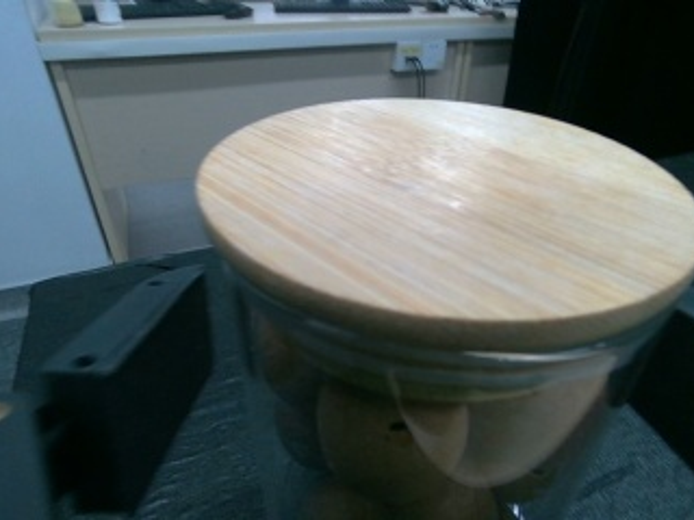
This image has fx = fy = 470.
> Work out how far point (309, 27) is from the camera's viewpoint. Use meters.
~1.36 m
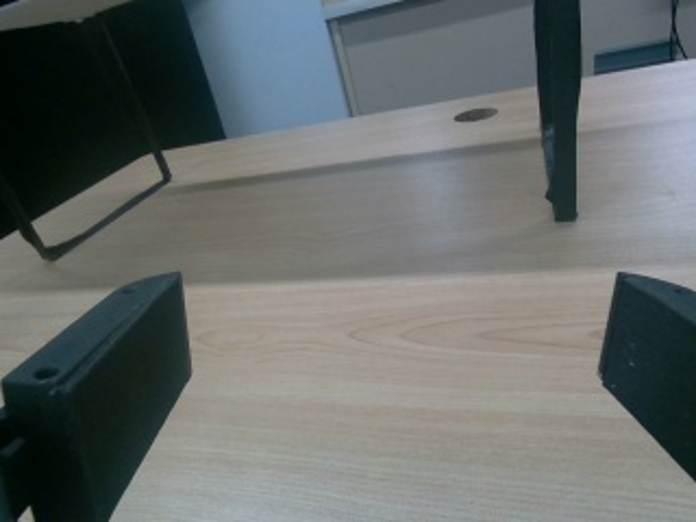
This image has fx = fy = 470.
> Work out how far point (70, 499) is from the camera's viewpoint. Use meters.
~0.06 m
